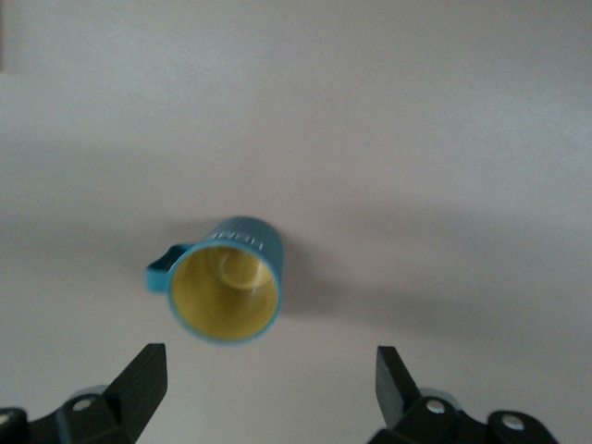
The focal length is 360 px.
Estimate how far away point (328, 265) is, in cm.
35.1
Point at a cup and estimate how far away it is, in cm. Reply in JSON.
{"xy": [220, 281], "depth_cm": 34.7}
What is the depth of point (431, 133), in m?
0.318
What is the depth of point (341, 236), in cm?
34.4
